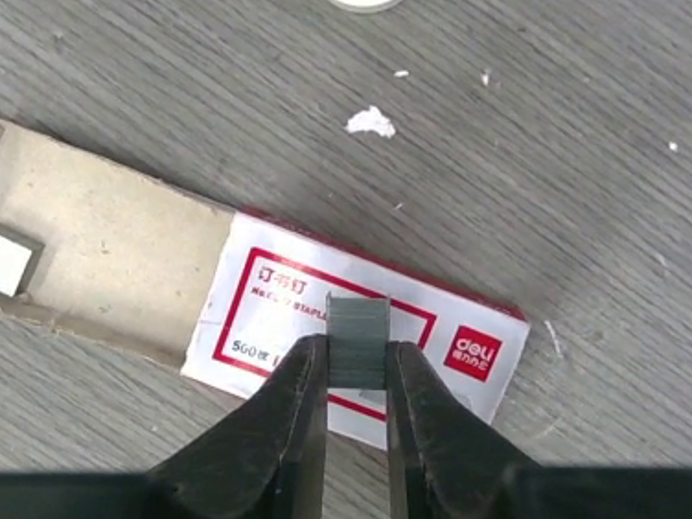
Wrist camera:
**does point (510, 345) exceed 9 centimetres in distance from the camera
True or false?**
True

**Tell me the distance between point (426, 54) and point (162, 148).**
6.3 centimetres

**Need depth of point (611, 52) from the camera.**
15.8 centimetres

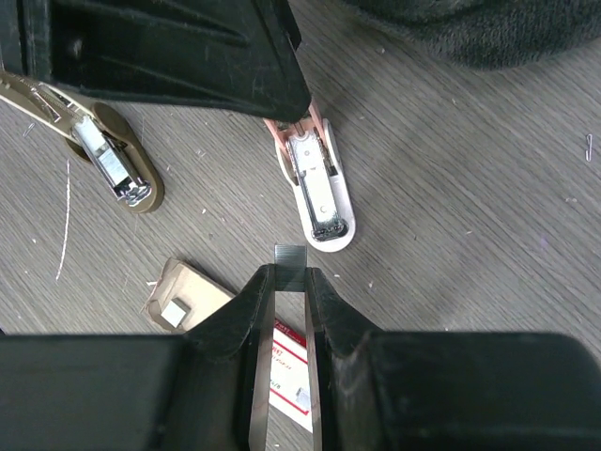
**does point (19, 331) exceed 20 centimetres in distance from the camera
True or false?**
True

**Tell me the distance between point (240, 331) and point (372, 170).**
13.5 centimetres

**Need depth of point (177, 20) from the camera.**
10.0 centimetres

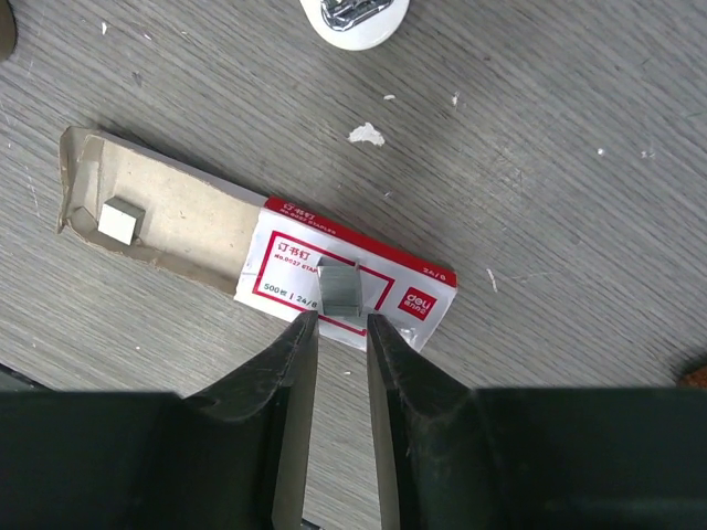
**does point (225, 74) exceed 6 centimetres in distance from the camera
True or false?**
True

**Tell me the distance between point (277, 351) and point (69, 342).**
14.1 centimetres

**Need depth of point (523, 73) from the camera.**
11.7 centimetres

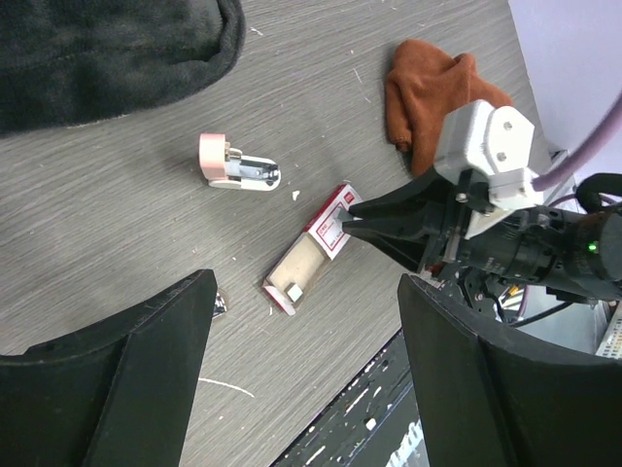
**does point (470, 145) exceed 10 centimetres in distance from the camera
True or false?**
True

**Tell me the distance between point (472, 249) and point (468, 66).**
24.3 centimetres

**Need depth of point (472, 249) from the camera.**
26.7 centimetres

